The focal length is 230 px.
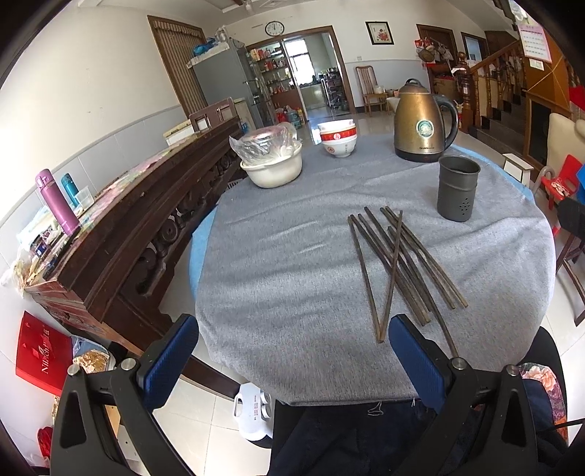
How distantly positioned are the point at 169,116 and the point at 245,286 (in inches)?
89.41

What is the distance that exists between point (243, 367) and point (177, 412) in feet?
2.998

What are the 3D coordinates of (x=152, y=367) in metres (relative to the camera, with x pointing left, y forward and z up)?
(0.050, 0.062, -0.042)

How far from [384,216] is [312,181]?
241 mm

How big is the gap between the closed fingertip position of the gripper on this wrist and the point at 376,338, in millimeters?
153

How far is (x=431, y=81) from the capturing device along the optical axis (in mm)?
2969

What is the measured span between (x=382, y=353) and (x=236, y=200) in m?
0.531

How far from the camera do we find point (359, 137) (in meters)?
0.751

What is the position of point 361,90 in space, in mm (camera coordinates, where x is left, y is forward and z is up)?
(-1363, 3427, 3151)

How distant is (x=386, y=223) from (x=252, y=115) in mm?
2678

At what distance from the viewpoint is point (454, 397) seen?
0.044 m

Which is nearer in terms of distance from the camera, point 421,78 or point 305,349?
point 305,349

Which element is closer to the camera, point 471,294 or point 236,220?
point 471,294

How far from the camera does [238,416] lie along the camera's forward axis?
0.520m

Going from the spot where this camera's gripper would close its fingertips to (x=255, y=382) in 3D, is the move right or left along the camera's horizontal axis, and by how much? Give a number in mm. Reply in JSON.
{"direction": "left", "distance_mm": 42}

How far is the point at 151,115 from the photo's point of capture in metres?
1.461

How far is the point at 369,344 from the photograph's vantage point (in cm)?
22.7

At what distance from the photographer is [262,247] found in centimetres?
41.6

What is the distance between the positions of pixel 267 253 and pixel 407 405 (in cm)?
32.5

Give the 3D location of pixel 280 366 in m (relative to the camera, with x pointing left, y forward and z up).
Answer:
(0.013, 0.234, -0.132)

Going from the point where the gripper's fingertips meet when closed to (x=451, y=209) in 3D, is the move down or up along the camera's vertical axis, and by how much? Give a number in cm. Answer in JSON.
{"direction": "up", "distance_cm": 10.7}

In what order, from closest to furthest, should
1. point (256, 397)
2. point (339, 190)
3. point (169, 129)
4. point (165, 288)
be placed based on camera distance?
point (165, 288) → point (339, 190) → point (256, 397) → point (169, 129)

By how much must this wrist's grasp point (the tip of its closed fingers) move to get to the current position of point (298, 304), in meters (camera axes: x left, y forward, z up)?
(-0.010, 0.169, -0.038)

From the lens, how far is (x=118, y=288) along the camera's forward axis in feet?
1.007

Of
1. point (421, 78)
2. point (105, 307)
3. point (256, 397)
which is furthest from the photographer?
point (421, 78)

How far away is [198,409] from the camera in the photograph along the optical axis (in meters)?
0.747
